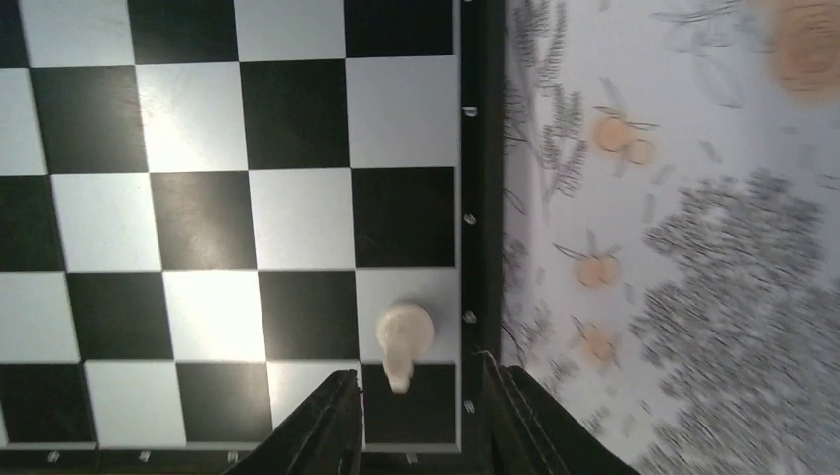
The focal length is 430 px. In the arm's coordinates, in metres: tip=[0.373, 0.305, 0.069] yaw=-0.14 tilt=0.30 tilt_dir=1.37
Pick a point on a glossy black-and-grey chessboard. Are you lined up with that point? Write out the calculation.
Glossy black-and-grey chessboard: at (229, 129)
Spot straight below the gripper: (429, 331)
Gap right in the picture ≈ -0.060 m
Gap up in the picture ≈ 0.063 m
Picture right, in the arm's axes = (cos(yaw), sin(yaw)) = (cos(-0.14), sin(-0.14)) = (0.990, -0.140)
Picture up, in the arm's axes = (-sin(yaw), cos(yaw)) = (0.140, 0.990)
Move = gap right × picture right + gap up × picture up = -0.060 × (0.990, -0.140) + 0.063 × (0.140, 0.990) = (-0.051, 0.071) m
New position = tip + move = (0.373, 0.305) + (-0.051, 0.071) = (0.322, 0.376) m
Distance to move = √((-0.051)² + 0.071²) = 0.087 m
Lined up (within 0.02 m)? 0.087 ≥ 0.02, so no
